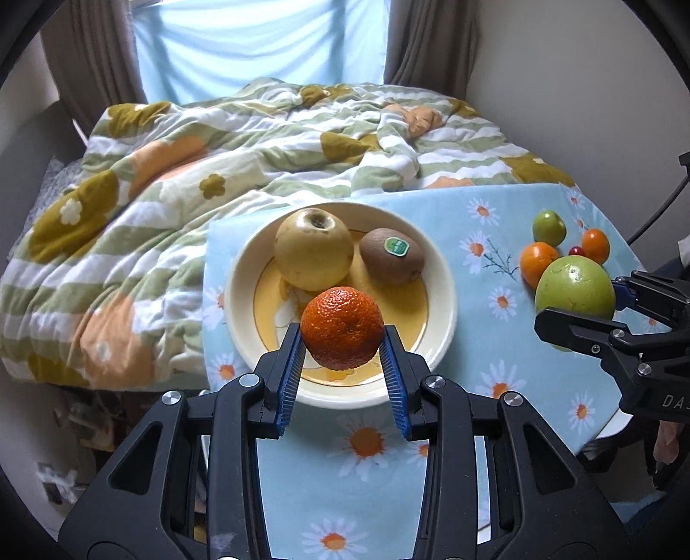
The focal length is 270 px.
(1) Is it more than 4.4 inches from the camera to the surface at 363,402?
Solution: yes
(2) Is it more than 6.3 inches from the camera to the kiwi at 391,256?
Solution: yes
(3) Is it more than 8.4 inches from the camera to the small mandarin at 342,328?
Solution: no
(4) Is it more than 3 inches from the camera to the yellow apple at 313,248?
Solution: yes
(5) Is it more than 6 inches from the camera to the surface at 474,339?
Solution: yes
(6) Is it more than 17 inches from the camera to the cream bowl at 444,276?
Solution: no
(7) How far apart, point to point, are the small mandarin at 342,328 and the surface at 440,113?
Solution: 40.5 inches
